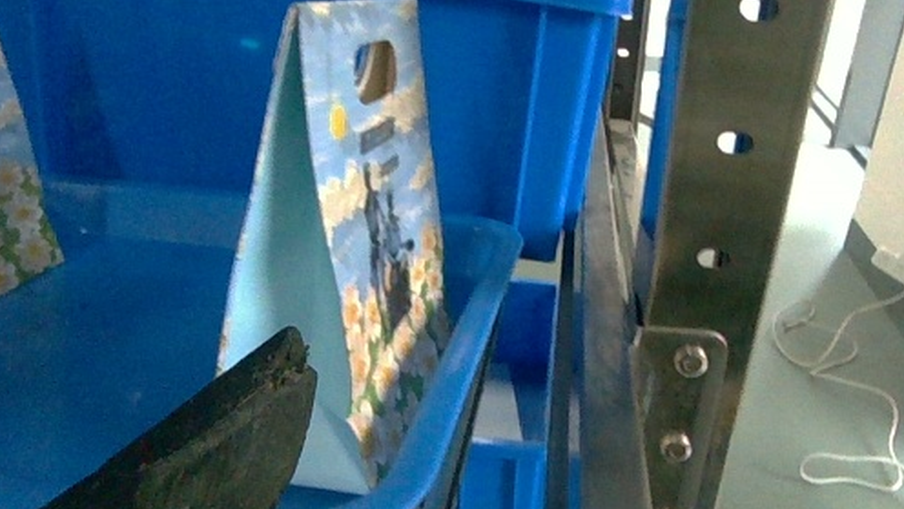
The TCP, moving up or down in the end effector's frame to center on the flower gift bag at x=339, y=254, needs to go 52 mm down.
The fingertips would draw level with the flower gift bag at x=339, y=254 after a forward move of 95 mm.
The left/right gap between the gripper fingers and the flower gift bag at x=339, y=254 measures 68 mm left.
